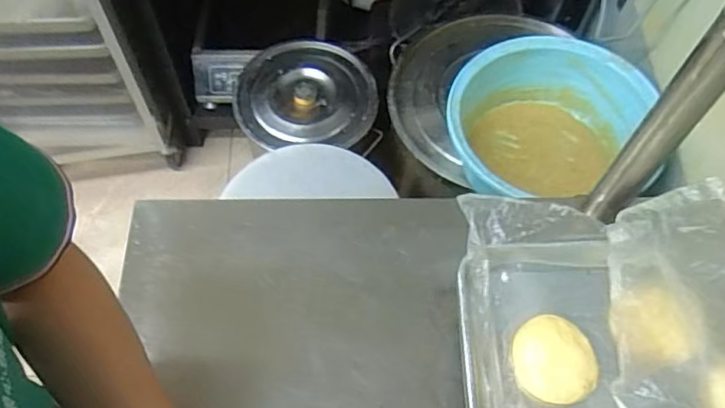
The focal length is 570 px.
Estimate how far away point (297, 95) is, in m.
1.272
